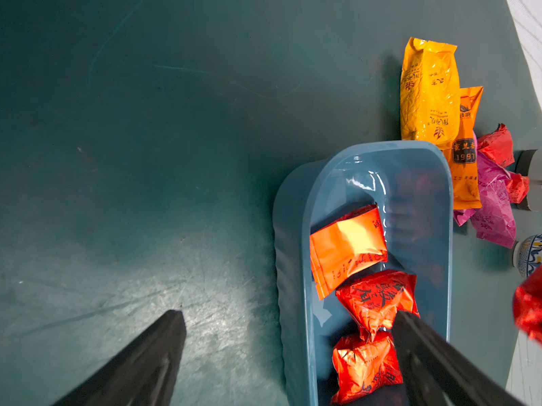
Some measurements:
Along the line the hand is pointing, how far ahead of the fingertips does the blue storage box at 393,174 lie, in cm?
15.0 cm.
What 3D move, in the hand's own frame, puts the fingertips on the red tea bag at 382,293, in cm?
Right: 8.3 cm, down: 7.8 cm and forward: 8.6 cm.
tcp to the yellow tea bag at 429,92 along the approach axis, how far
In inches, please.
7.2 in.
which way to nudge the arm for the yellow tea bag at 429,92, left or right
Right.
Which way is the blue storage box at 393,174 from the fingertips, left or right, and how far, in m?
Right: 0.102 m.
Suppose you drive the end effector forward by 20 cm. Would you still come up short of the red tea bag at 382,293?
No.
